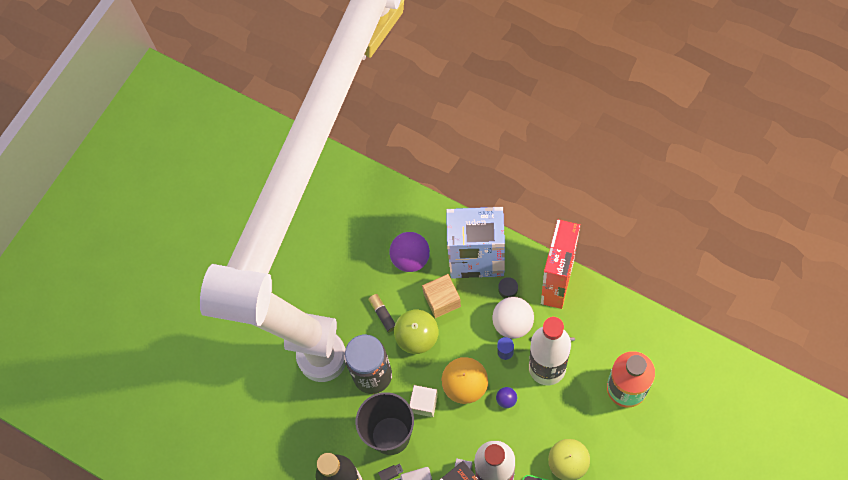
Input: At what distance from the camera does the cap near column 508, row 287 appear?
[A] 2.9 m [B] 2.0 m [C] 4.2 m [D] 6.2 m
Output: B
Input: Of the block near column 441, row 296 and the surface at column 27, row 46, is the latter farther from the camera?
[A] Yes [B] No
Output: A
Input: What distance is the surface at column 778, row 75 from the camera at?
[A] 1.4 m [B] 2.9 m
Output: B
Input: Please determine how far apart the cap near column 508, row 287 and the jar near column 368, row 364 are.
[A] 0.3 m [B] 0.6 m
Output: A
Input: Tell me how far into the scene the cube near column 423, row 401 sits, measured from the camera.
[A] 12.1 m [B] 3.6 m [C] 1.9 m [D] 6.6 m
Output: C
